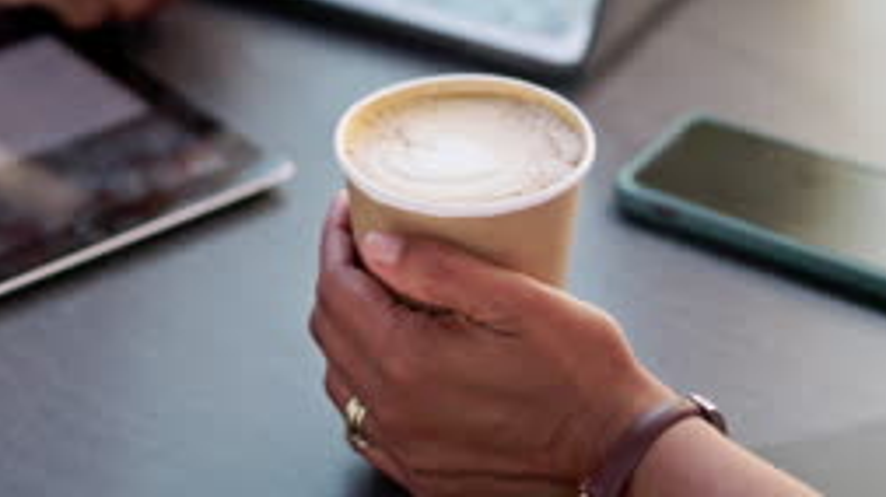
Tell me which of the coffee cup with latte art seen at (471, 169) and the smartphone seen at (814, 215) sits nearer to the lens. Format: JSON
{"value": "coffee cup with latte art"}
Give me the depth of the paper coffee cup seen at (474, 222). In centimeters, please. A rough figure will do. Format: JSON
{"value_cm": 94}
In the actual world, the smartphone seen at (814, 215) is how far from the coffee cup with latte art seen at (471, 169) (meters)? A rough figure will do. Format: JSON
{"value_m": 0.20}
